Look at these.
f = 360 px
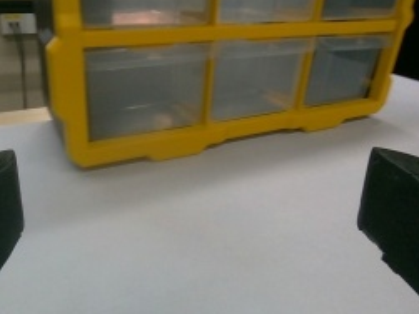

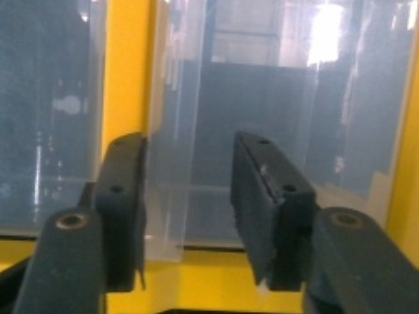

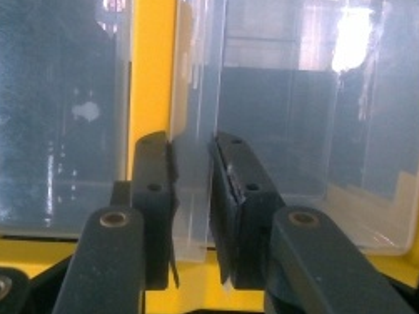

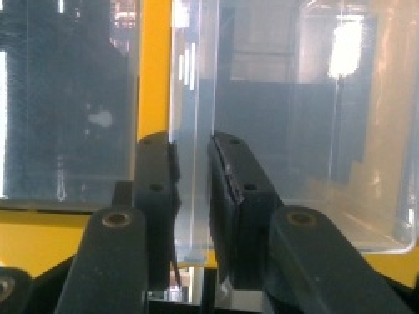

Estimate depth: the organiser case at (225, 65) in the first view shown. The range from the camera to the organiser case at (225, 65) in the first view shown is 34.8 cm.
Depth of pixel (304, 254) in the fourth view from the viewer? The distance from the camera to pixel (304, 254) in the fourth view is 6.7 cm.
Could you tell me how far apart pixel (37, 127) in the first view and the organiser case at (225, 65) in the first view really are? In the real scene, pixel (37, 127) in the first view and the organiser case at (225, 65) in the first view are separated by 20.9 cm, point to point.
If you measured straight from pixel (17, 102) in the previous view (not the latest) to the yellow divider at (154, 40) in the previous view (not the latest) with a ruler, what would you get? Going straight from pixel (17, 102) in the previous view (not the latest) to the yellow divider at (154, 40) in the previous view (not the latest) covers 4.0 cm.
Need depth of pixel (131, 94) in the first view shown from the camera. The estimated depth of pixel (131, 94) in the first view shown from the camera is 30.9 cm.
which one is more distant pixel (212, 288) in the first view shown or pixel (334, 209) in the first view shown Of pixel (212, 288) in the first view shown and pixel (334, 209) in the first view shown, the camera is farther from pixel (334, 209) in the first view shown.
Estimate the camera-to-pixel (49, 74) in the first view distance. The distance between the lens and pixel (49, 74) in the first view is 26.1 cm.
